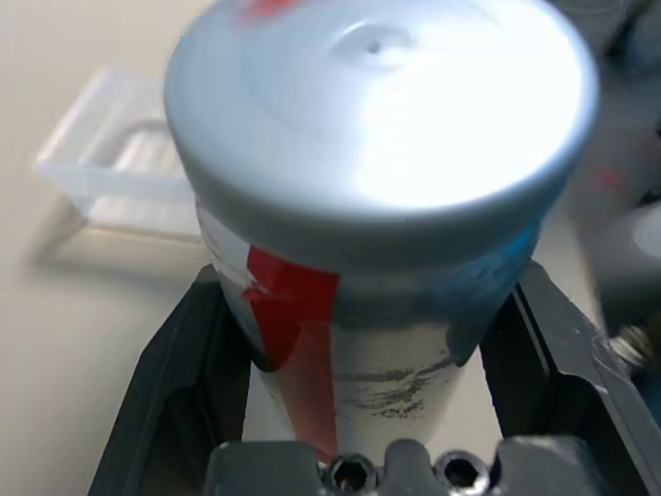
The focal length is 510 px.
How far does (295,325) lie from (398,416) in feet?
0.137

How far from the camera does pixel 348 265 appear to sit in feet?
0.229

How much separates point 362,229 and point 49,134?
12.63 inches

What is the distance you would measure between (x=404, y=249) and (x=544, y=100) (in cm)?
3.0

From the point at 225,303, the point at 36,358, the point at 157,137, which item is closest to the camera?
the point at 225,303

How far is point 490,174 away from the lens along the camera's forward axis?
0.066 metres

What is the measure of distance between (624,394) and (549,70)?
0.052m

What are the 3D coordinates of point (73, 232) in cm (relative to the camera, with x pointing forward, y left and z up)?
(27.2, 14.0, 0.9)

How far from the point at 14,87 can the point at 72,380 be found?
0.234 m

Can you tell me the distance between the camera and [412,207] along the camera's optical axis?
0.064 metres

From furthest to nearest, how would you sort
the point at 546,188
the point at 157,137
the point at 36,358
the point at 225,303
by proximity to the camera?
the point at 157,137, the point at 36,358, the point at 225,303, the point at 546,188

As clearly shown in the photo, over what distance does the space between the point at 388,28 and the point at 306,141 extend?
0.087 ft

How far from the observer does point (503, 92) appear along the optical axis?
73mm

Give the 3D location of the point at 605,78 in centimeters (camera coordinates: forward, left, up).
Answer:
(148.8, -81.4, 50.3)

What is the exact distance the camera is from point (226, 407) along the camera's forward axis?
0.100 m

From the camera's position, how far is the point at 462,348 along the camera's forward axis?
10.0 centimetres

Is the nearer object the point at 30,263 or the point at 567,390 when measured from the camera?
the point at 567,390

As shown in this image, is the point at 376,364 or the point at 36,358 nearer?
the point at 376,364

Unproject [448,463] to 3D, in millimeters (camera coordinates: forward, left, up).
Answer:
(70, -16, -30)

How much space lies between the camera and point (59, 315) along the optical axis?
244mm

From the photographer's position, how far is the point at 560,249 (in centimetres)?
27.6

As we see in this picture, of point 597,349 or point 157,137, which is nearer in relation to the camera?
point 597,349

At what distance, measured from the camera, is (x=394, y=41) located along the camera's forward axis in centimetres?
7.9
